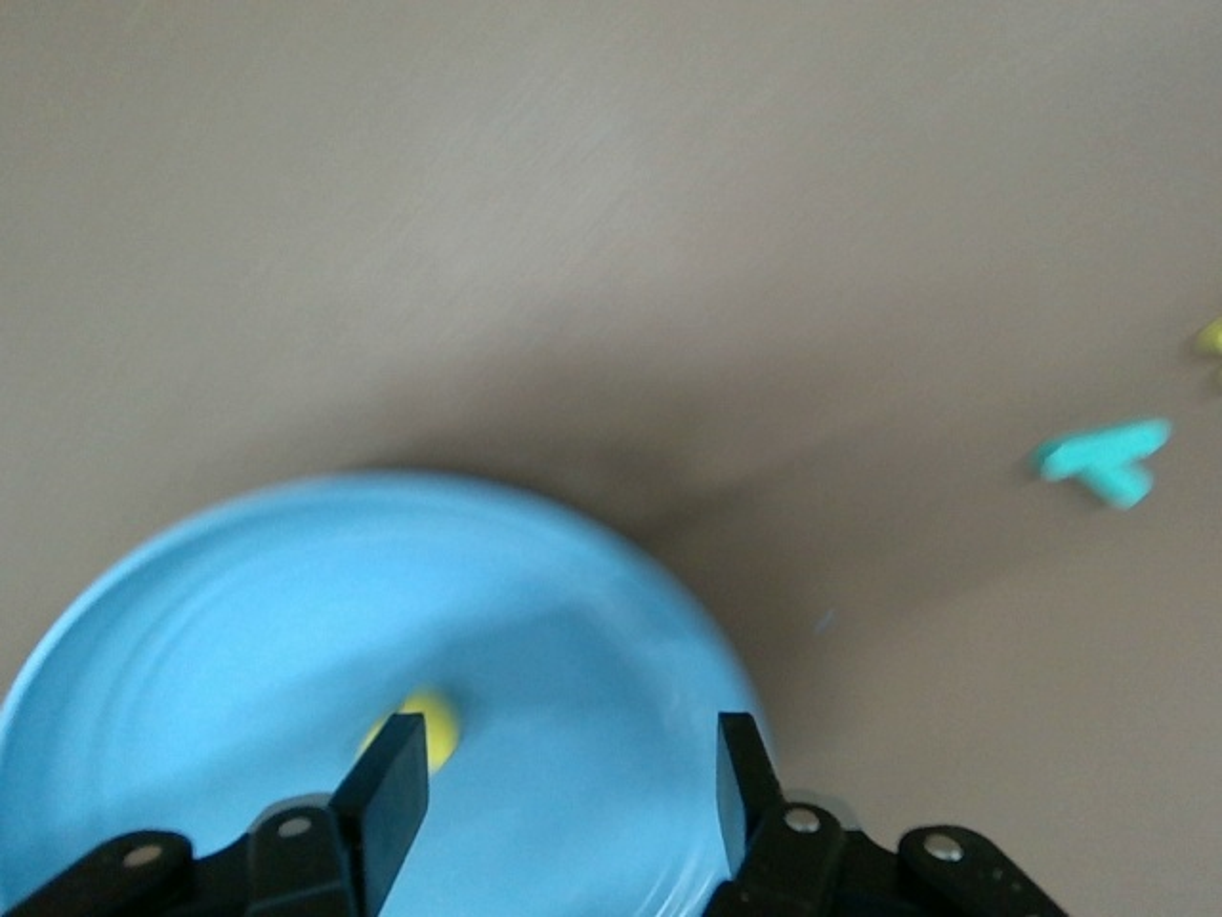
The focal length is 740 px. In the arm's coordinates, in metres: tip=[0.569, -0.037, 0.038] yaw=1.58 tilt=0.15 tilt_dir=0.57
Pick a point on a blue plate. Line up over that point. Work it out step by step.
Blue plate: at (218, 677)
Where the gripper would land: (568, 667)
Offset right in the picture ≈ -0.092 m
Offset up in the picture ≈ 0.002 m
Picture right, in the arm's axes = (cos(yaw), sin(yaw)) = (cos(1.58), sin(1.58)) = (-0.009, 1.000)
Picture up, in the arm's axes = (-sin(yaw), cos(yaw)) = (-1.000, -0.009)
Move = offset right × picture right + offset up × picture up = -0.092 × (-0.009, 1.000) + 0.002 × (-1.000, -0.009) = (-0.001, -0.092) m
Goal = tip + move = (0.569, -0.037) + (-0.001, -0.092) = (0.568, -0.129) m
Length of the move = √((-0.001)² + (-0.092)²) = 0.092 m
Lined up before moving (within 0.02 m)? 0.092 ≥ 0.02, so no
